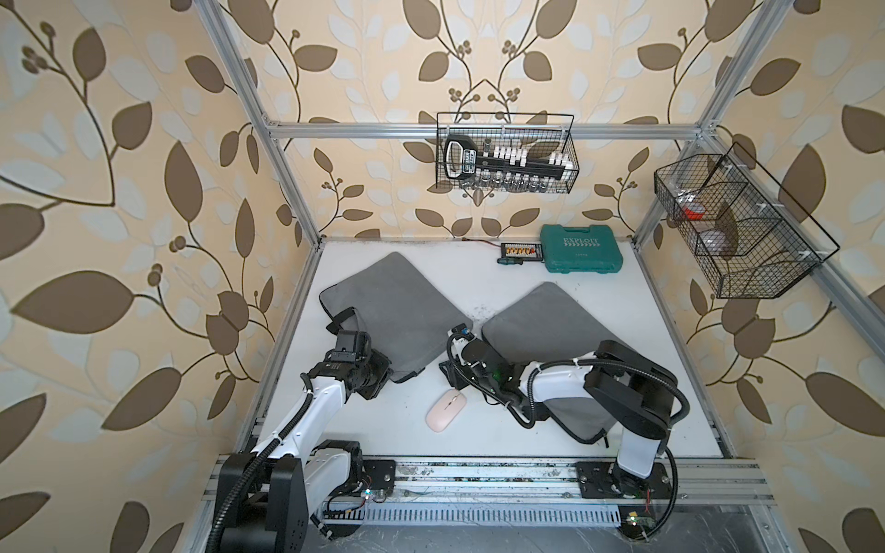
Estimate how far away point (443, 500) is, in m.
0.733
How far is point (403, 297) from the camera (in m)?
1.040
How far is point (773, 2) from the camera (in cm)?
71.4
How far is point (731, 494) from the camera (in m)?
0.746
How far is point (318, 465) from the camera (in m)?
0.580
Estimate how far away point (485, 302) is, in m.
1.059
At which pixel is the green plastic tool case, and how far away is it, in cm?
(595, 249), 114.3 cm
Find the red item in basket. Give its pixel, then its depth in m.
(693, 210), 0.821 m
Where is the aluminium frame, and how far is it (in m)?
(872, 329), 0.535 m
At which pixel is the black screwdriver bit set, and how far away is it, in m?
(511, 253), 1.174 m
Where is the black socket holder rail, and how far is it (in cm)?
(462, 161), 86.8 cm
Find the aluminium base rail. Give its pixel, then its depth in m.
(439, 482), 0.763 m
